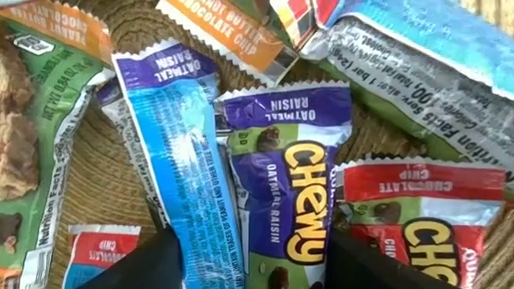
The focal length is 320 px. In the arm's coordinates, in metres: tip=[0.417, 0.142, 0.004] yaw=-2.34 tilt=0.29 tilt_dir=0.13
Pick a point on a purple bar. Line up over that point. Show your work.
Purple bar: at (287, 215)
Spot straight below the gripper: (248, 234)
Offset right in the picture ≈ 0.012 m
Offset up in the picture ≈ 0.012 m
Picture right, in the arm's axes = (cos(yaw), sin(yaw)) = (cos(-2.34), sin(-2.34)) = (-0.696, -0.718)
Picture up, in the arm's axes = (-sin(yaw), cos(yaw)) = (0.718, -0.696)
Move = offset right × picture right + offset up × picture up = 0.012 × (-0.696, -0.718) + 0.012 × (0.718, -0.696) = (0.000, -0.017) m
Goal = tip + move = (0.417, 0.142) + (0.000, -0.017) = (0.417, 0.125) m
Distance to move = √(0.000² + (-0.017)²) = 0.017 m
Lined up to begin with (within 0.02 m)? 0.017 < 0.02, so yes
